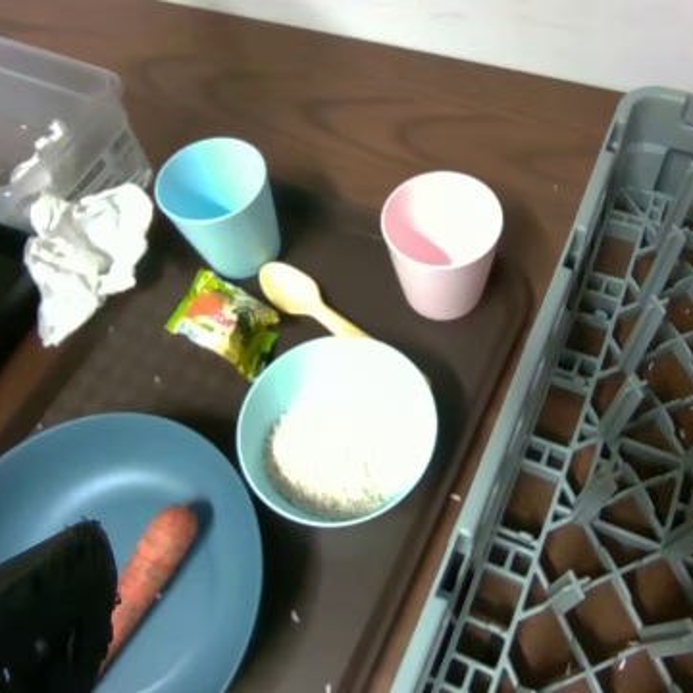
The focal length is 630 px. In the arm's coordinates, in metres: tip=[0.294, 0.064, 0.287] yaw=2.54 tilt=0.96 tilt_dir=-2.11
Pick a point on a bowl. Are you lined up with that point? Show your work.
Bowl: pixel (343, 382)
Spot straight below the gripper: (453, 667)
Offset right in the picture ≈ -0.067 m
Offset up in the picture ≈ 0.167 m
Picture right, in the arm's axes = (cos(yaw), sin(yaw)) = (cos(2.54), sin(2.54)) = (-0.824, 0.566)
Picture up, in the arm's axes = (-sin(yaw), cos(yaw)) = (-0.566, -0.824)
Move = offset right * picture right + offset up * picture up = -0.067 * (-0.824, 0.566) + 0.167 * (-0.566, -0.824) = (-0.039, -0.176) m
Target = tip + move = (0.294, 0.064) + (-0.039, -0.176) = (0.255, -0.112) m
Distance to move = sqrt((-0.039)^2 + (-0.176)^2) = 0.180 m
Lined up (within 0.02 m)? 0.180 >= 0.02, so no
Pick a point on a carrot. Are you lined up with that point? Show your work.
Carrot: pixel (172, 530)
Spot straight below the gripper: (453, 667)
Offset right in the picture ≈ -0.165 m
Offset up in the picture ≈ 0.070 m
Picture right, in the arm's axes = (cos(yaw), sin(yaw)) = (cos(2.54), sin(2.54)) = (-0.824, 0.566)
Picture up, in the arm's axes = (-sin(yaw), cos(yaw)) = (-0.566, -0.824)
Move = offset right * picture right + offset up * picture up = -0.165 * (-0.824, 0.566) + 0.070 * (-0.566, -0.824) = (0.096, -0.151) m
Target = tip + move = (0.294, 0.064) + (0.096, -0.151) = (0.390, -0.087) m
Distance to move = sqrt(0.096^2 + (-0.151)^2) = 0.179 m
Lined up (within 0.02 m)? 0.179 >= 0.02, so no
